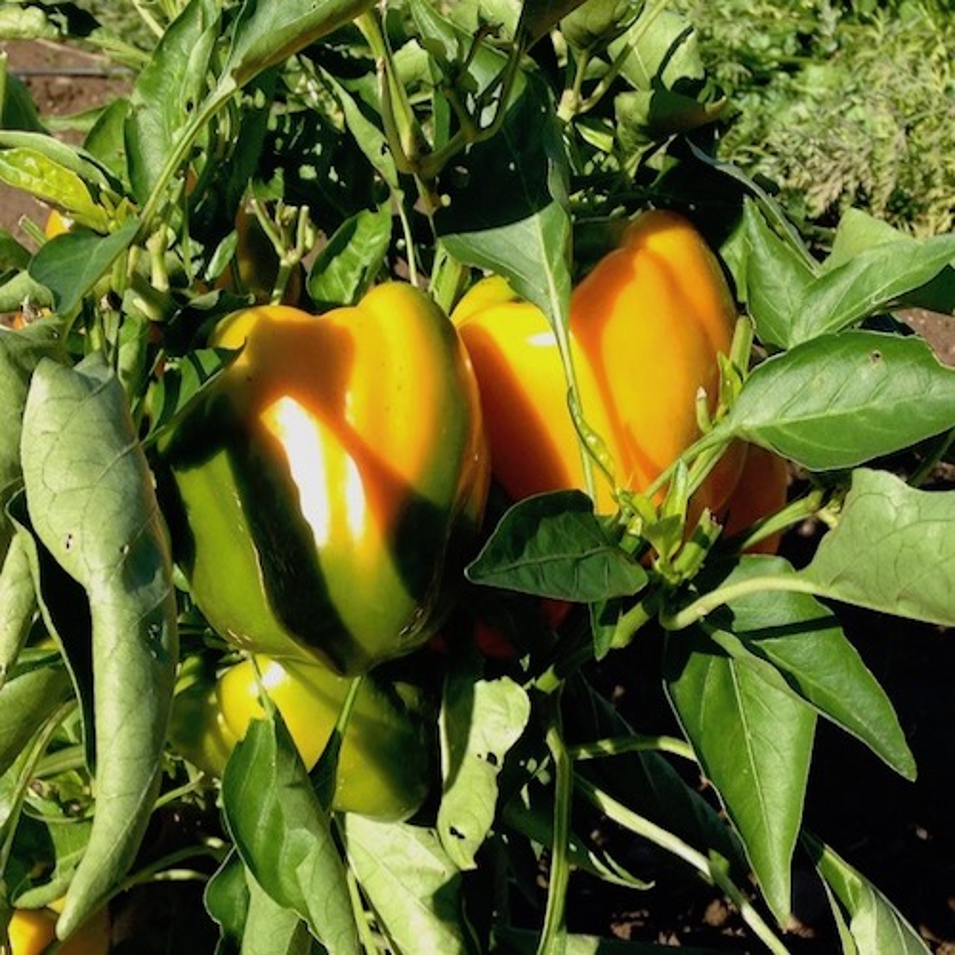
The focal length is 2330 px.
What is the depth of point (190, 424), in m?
0.608
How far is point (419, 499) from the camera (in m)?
0.619
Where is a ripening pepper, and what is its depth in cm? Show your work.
Location: (333, 478)
Endpoints: (287, 657), (379, 287)
Span in the image = sqrt((379 - 287)^2 + (657 - 287)^2) = 381 px
True span ≈ 10.1 cm
Depth = focal length * true span / span in the image = 2330 * 10.1 / 381 = 61.8 cm
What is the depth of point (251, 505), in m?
0.610
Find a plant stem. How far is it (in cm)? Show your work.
Location: (631, 747)
Endpoints: (568, 749), (692, 747)
Span in the image = sqrt((692 - 568)^2 + (749 - 747)^2) = 124 px
True span ≈ 3.7 cm
Depth = focal length * true span / span in the image = 2330 * 3.7 / 124 = 69.5 cm
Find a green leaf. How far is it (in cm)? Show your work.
Location: (119, 594)
Endpoints: (84, 360), (113, 887)
Span in the image = sqrt((113 - 84)^2 + (887 - 360)^2) = 528 px
True span ≈ 11.8 cm
Depth = focal length * true span / span in the image = 2330 * 11.8 / 528 = 52.1 cm
